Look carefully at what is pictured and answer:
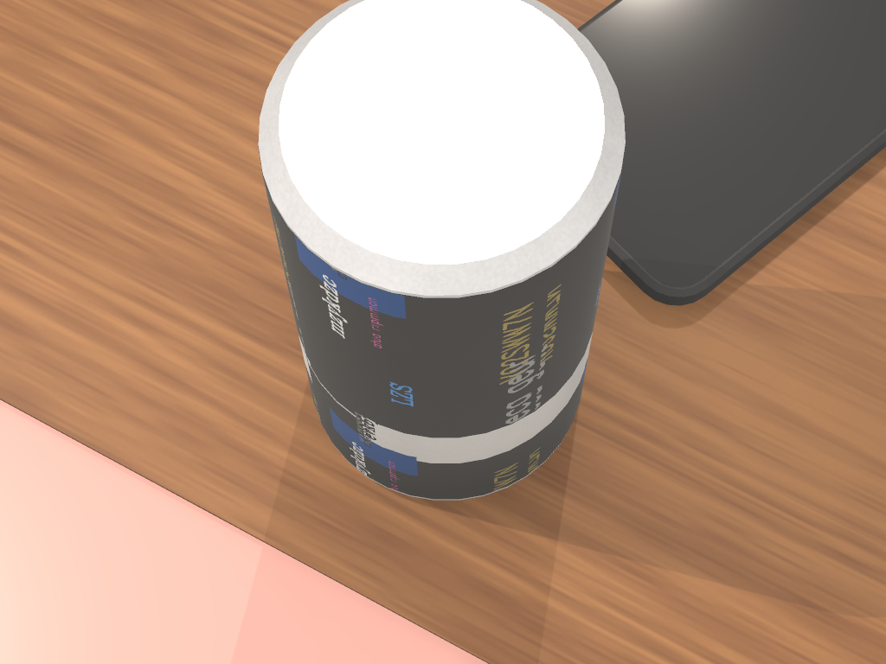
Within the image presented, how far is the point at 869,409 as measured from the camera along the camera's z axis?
401mm

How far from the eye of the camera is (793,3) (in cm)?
43.9

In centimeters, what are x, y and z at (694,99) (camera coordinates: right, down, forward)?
(6.5, -6.0, 42.7)

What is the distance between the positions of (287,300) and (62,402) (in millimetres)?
60

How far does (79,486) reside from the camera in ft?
1.301

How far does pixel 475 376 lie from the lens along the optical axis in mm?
319

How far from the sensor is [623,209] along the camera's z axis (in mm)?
414

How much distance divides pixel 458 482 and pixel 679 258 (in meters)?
0.083

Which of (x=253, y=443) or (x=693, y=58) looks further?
(x=693, y=58)

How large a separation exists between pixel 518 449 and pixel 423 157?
0.098 meters

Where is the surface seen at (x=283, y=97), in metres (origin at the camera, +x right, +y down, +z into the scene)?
(-0.029, -0.042, 0.296)

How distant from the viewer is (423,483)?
0.378 m

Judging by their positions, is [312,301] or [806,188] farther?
[806,188]

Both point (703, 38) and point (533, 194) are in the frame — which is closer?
point (533, 194)

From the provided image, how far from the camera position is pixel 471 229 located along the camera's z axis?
28.5 cm

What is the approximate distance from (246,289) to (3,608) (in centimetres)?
9.7

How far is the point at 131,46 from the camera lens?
1.460 feet

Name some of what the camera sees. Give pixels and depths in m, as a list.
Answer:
- can (443, 231): 0.285 m
